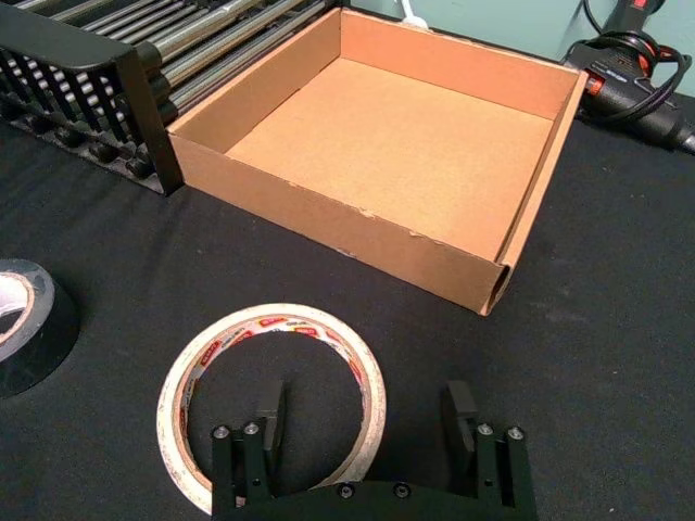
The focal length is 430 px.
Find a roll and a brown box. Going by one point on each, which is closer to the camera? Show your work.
Roll: pixel (39, 322), depth ≈ 17.8 cm
Brown box: pixel (402, 145), depth ≈ 29.5 cm
Compare the depths: 17.8 < 29.5
Closer: roll
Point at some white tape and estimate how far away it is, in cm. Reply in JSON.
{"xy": [247, 322], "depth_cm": 20.1}
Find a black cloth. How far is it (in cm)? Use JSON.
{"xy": [582, 358], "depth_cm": 19.9}
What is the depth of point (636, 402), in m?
0.186
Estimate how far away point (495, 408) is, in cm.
18.4
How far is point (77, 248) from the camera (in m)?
0.234
